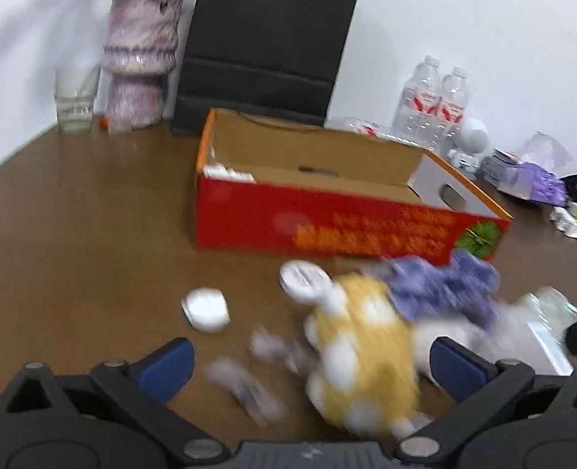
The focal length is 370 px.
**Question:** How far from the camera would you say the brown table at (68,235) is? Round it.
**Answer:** 30 cm

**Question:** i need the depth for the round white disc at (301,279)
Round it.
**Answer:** 30 cm

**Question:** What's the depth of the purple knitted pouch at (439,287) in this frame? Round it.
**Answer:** 20 cm

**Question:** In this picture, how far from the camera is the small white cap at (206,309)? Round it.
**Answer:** 24 cm

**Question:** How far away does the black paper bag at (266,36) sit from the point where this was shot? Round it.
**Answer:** 54 cm

